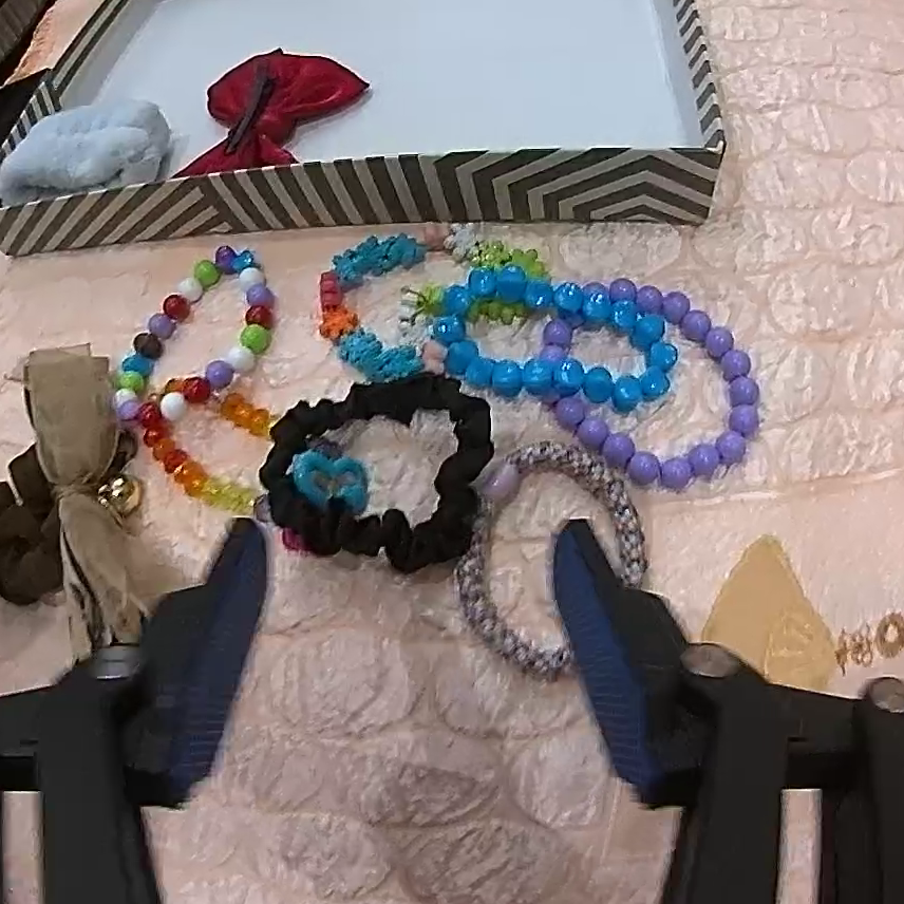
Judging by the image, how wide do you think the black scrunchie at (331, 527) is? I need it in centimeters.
Somewhere near 5.8 cm.
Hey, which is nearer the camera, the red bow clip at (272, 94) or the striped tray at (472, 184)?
Should be the striped tray.
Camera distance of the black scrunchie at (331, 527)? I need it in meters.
The depth is 0.170 m.
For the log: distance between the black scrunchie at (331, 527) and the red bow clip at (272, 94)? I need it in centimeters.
Roughly 19.1 cm in a straight line.
